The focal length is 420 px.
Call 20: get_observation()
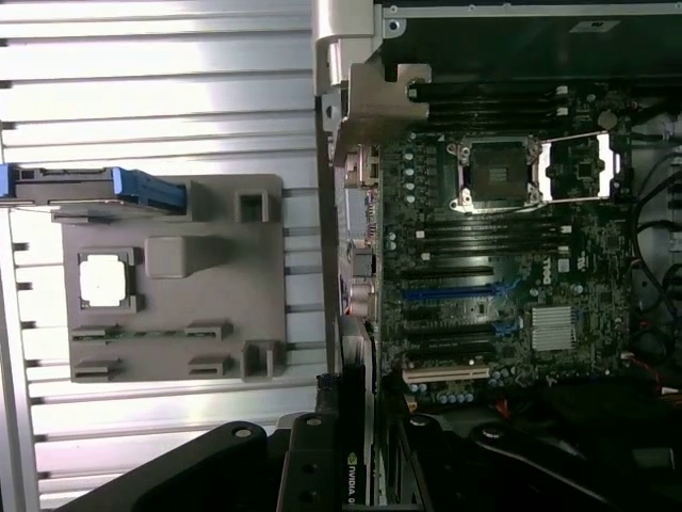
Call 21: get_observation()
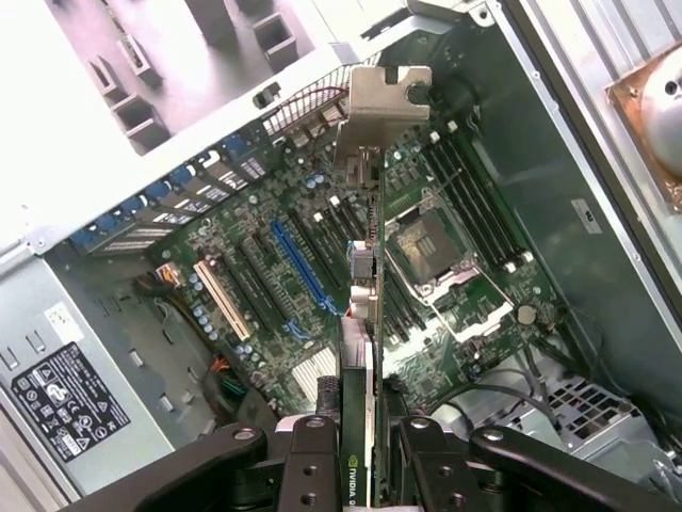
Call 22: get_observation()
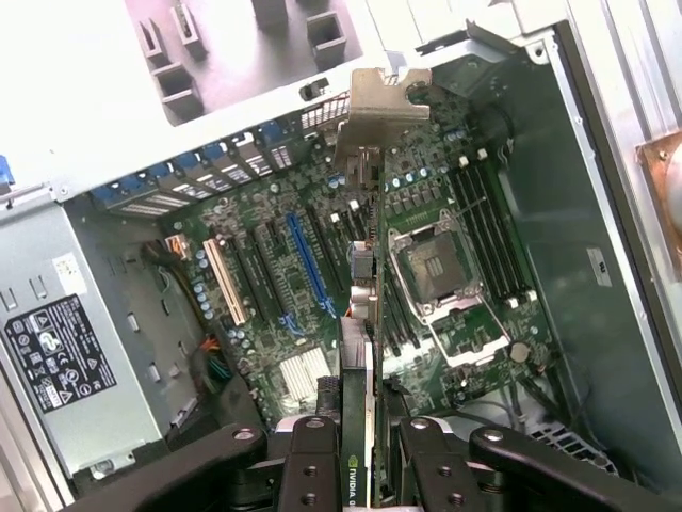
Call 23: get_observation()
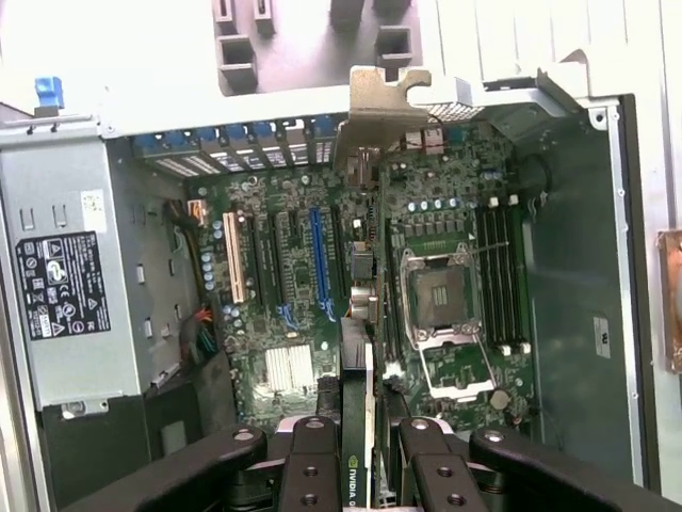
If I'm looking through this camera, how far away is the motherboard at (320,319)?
16.4 inches
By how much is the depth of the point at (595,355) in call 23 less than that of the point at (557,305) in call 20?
4.1 inches
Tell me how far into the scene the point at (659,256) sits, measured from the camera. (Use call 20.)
17.6 inches
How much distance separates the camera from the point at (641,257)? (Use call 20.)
16.7 inches
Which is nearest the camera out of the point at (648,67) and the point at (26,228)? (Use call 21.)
The point at (26,228)
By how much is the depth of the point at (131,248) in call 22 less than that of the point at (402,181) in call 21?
3.2 inches
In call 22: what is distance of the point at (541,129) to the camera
12.3 inches
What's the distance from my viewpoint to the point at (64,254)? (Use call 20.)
16.4 inches
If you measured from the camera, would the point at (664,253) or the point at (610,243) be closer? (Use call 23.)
The point at (610,243)
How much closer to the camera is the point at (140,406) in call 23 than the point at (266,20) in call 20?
5.9 inches
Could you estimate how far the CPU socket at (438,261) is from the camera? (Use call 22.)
16.5 inches
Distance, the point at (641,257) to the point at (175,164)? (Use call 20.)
19.0 inches
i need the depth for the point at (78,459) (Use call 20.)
17.2 inches
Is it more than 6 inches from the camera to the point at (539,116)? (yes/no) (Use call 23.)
Yes
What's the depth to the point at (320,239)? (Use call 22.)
15.9 inches
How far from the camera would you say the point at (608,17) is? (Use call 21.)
17.3 inches
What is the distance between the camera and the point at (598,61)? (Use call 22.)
17.3 inches
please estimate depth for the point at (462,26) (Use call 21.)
11.1 inches
